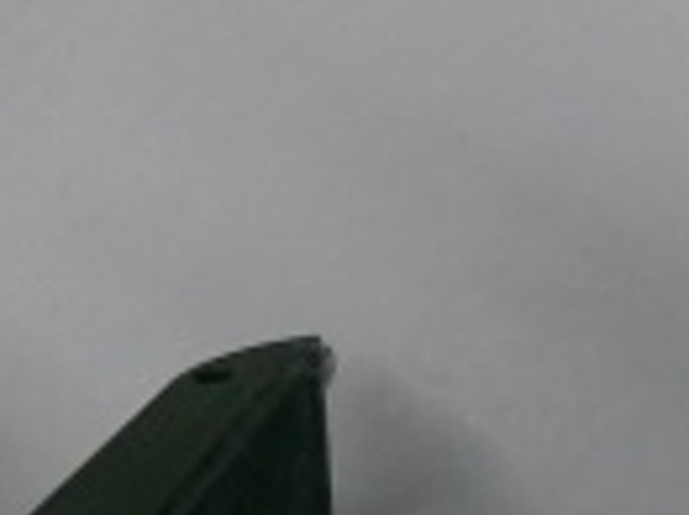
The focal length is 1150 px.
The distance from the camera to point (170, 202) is 5 inches.
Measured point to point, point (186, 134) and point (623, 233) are 2 inches apart.
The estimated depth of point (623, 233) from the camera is 5 inches.
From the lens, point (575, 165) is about 5 inches away.
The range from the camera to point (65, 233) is 5 inches.
